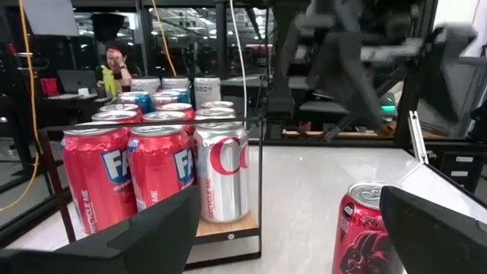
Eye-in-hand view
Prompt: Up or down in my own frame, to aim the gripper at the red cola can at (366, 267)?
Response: Down

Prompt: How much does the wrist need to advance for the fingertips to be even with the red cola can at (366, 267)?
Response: ~8.9 centimeters

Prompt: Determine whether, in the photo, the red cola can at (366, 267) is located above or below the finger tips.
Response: Below

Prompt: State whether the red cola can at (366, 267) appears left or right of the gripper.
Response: Right

